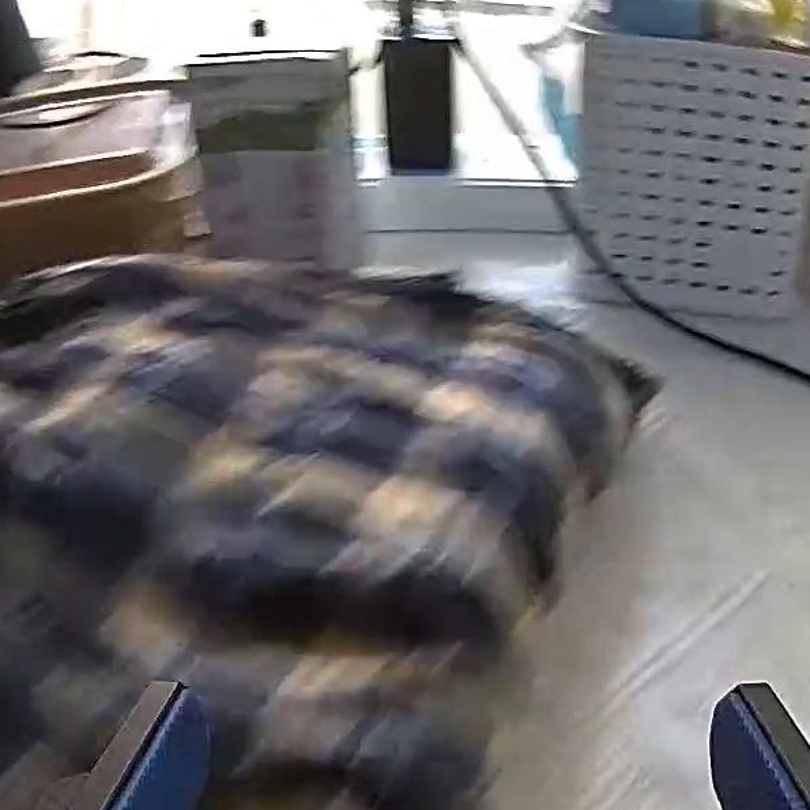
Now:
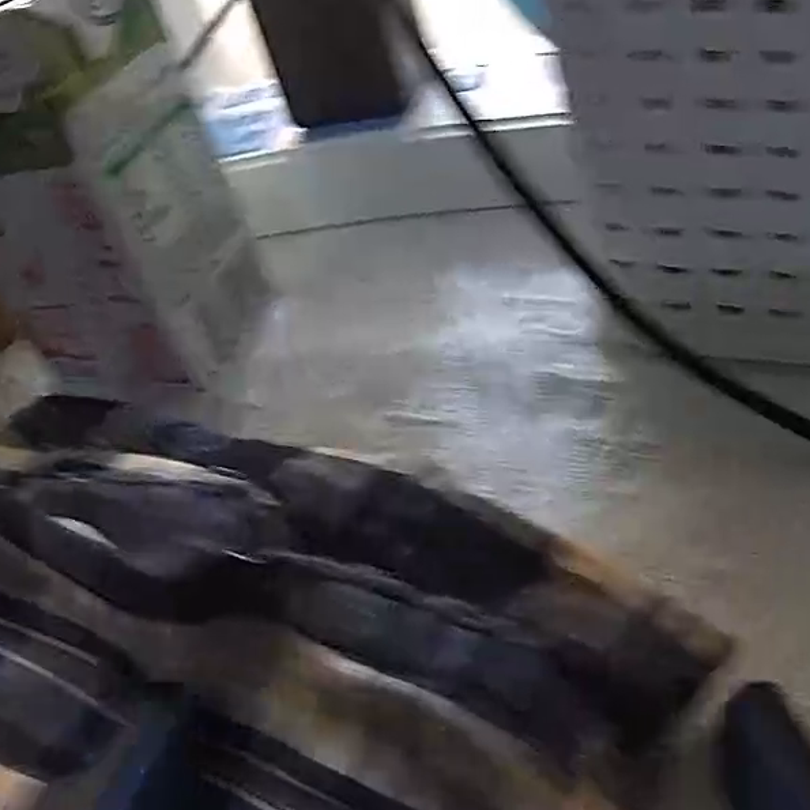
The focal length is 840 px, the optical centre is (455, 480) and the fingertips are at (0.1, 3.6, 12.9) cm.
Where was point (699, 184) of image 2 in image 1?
[638, 213]
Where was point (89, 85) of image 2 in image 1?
[334, 109]
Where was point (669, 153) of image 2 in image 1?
[627, 196]
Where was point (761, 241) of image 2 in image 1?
[664, 243]
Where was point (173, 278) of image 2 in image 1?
[336, 230]
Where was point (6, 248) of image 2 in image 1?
[222, 197]
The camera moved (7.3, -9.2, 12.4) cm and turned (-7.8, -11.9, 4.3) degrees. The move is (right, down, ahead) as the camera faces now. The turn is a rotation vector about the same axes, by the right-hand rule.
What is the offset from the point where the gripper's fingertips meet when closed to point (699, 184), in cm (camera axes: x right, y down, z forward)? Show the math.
Same point in image 1: (638, 213)
Lens distortion: too large to triangulate
Estimated depth ≈ 12.6 cm
Right of the camera ≈ 3.9 cm
Down from the camera ≈ -4.8 cm
From the fingertips = (right, down, depth) - fingertips = (3.9, -4.8, 12.6) - (0.1, 3.6, 12.9) = (3.8, -8.4, -0.3) cm
Would the fingertips close on that exact spot? no
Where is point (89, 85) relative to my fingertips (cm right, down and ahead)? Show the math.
Same point in image 1: (334, 109)
Lens distortion: too large to triangulate
Estimated depth ≈ 14.7 cm
Right of the camera ≈ -7.5 cm
Down from the camera ≈ -8.1 cm
From the fingertips = (right, down, depth) - fingertips = (-7.5, -8.1, 14.7) - (0.1, 3.6, 12.9) = (-7.6, -11.7, 1.8) cm
Would the fingertips close on that exact spot? no
